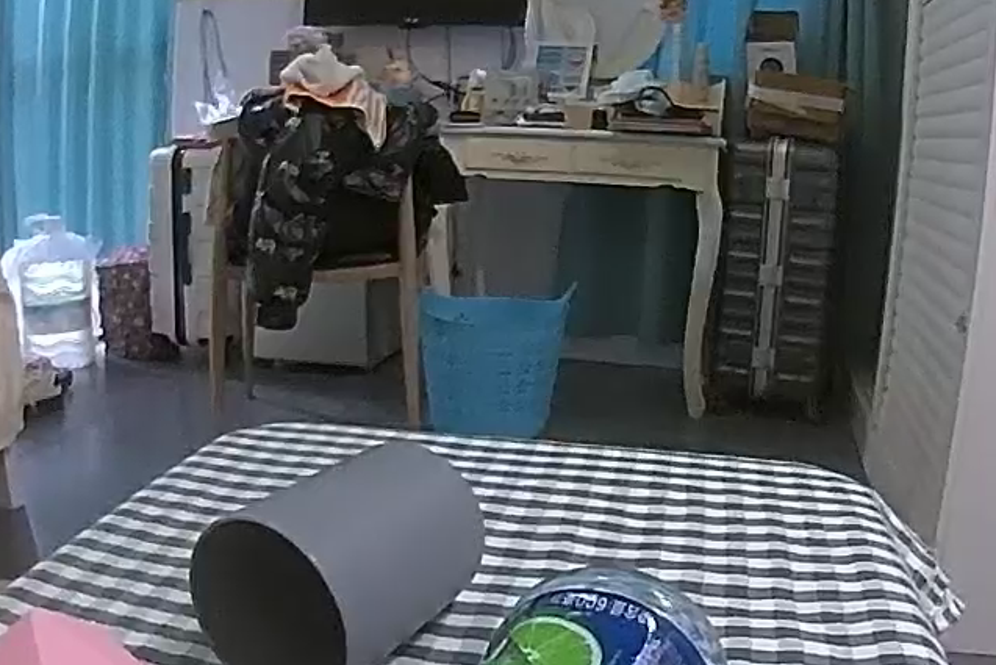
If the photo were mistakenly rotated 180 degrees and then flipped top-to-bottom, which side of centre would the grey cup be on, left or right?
Right
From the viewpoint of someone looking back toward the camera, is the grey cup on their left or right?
Right
